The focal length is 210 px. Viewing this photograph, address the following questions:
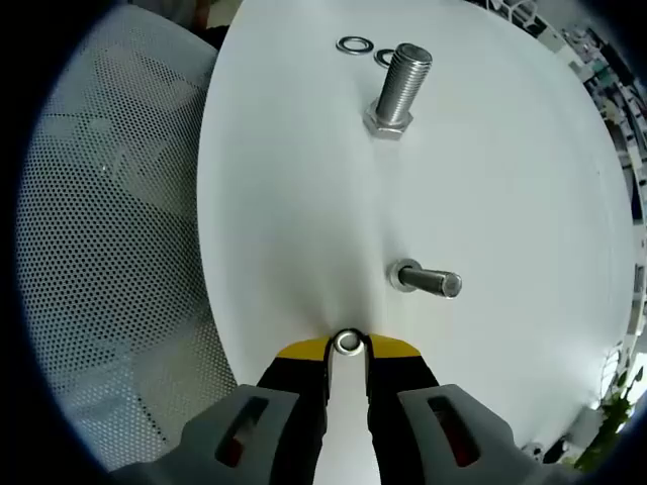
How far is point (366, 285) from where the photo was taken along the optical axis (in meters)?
0.12

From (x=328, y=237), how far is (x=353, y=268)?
0.02m

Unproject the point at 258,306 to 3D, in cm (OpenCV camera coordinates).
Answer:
(-5.0, 3.9, 12.0)

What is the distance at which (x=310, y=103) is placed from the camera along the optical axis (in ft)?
0.43

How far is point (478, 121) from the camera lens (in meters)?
0.13

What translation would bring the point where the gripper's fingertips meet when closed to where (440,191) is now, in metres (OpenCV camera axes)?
(0.055, -0.090, 0.001)

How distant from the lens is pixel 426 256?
125mm

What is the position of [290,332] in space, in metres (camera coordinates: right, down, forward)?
(-0.030, 0.055, 0.120)

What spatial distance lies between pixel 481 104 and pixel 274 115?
0.608 ft

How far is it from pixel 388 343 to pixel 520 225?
0.14 metres

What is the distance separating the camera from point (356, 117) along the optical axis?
13.1 centimetres

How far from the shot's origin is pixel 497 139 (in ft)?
0.44

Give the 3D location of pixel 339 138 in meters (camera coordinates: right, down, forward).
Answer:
(0.000, -0.069, 0.129)

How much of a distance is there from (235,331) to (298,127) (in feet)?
0.47

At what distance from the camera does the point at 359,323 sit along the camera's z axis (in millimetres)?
121

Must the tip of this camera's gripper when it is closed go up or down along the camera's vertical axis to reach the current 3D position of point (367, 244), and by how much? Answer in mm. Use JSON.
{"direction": "up", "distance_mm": 55}

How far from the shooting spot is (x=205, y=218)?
124mm

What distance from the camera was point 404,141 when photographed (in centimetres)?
13.0

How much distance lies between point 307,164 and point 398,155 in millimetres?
60

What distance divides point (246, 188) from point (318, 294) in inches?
3.20

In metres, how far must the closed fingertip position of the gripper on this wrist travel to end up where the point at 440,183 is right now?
0.11

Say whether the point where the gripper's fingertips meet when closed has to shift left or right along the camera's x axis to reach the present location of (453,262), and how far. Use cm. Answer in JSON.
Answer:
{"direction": "right", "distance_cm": 6.3}
